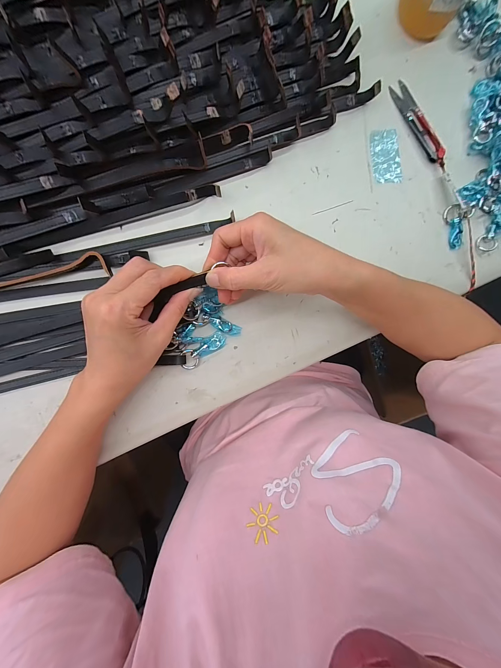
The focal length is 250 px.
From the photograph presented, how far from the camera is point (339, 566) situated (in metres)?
0.18

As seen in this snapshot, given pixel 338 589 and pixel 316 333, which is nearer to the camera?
pixel 338 589

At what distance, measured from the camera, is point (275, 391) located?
15.19 inches

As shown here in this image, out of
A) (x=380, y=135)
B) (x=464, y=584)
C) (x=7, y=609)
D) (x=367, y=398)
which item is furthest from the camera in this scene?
(x=367, y=398)

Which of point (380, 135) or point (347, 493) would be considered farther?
point (380, 135)

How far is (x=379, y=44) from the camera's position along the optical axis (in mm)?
306

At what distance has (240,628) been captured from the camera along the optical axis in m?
0.17

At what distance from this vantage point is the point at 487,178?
0.32 meters

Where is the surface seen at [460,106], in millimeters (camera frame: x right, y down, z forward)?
(269, -291, 322)

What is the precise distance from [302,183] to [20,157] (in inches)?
11.24

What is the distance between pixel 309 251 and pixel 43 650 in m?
0.36

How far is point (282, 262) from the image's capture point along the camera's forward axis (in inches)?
8.43

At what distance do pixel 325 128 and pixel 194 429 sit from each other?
46.8 centimetres

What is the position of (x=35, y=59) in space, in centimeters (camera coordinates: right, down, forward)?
(-21.0, -26.8, 24.5)

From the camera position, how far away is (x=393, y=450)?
0.762ft

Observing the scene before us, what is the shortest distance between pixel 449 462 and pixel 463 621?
0.10 meters

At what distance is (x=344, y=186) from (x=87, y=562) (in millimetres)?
489

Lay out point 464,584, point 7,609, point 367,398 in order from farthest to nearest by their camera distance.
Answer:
point 367,398, point 7,609, point 464,584

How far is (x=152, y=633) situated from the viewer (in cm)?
18.8

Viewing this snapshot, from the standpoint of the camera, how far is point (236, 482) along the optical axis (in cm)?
26.3

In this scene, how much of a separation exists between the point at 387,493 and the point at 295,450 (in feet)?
0.30

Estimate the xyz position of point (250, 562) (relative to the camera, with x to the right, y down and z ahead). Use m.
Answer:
(0.000, 0.184, 0.203)
